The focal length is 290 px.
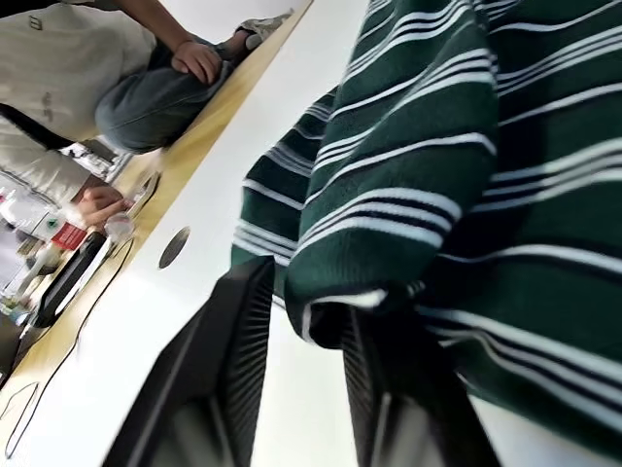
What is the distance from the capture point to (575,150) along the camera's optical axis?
0.303 ft

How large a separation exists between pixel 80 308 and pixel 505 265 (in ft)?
1.827

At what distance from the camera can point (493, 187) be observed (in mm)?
100

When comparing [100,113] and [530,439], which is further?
[100,113]

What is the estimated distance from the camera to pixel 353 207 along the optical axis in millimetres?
79

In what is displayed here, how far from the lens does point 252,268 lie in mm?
79

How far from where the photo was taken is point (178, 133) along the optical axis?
81.7cm

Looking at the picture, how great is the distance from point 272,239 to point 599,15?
16.3cm

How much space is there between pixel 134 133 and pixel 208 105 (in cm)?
20.4

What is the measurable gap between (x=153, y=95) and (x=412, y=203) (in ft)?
2.880

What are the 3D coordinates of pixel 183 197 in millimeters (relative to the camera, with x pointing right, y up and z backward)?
(-174, 70, -397)

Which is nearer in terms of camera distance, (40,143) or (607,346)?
(607,346)

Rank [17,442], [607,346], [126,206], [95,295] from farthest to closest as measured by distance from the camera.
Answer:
[126,206], [95,295], [17,442], [607,346]

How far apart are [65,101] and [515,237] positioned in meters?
1.007

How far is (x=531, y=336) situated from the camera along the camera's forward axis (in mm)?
72

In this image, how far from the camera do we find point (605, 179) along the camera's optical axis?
83 mm

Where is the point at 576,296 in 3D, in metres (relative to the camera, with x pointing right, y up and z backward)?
(0.065, -0.012, -0.072)

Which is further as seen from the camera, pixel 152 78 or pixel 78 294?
pixel 152 78

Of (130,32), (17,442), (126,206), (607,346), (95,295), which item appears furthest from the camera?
(130,32)

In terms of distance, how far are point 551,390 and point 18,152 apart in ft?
3.437

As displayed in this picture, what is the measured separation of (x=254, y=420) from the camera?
0.224ft

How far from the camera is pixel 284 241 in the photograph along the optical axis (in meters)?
0.139

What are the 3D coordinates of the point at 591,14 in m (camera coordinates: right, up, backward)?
(0.113, 0.095, -0.114)
